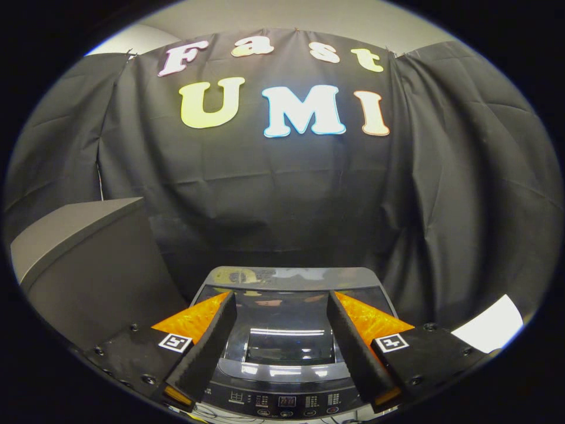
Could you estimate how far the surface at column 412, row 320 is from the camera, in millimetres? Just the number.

682

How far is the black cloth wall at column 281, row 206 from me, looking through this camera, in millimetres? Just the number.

851

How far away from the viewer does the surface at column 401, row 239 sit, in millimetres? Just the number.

893

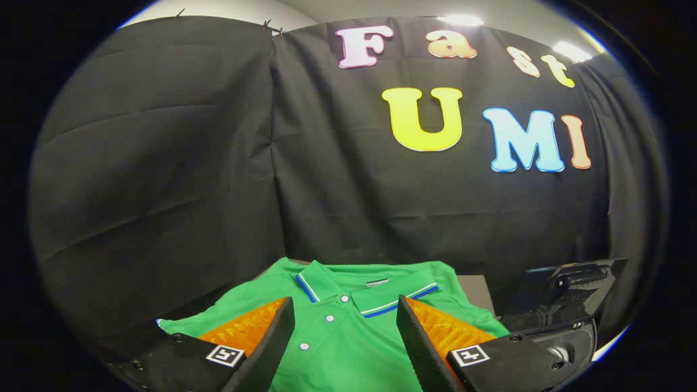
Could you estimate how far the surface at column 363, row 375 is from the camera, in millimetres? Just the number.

132

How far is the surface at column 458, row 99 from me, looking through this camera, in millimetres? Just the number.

753

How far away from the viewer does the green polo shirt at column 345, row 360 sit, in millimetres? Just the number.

155

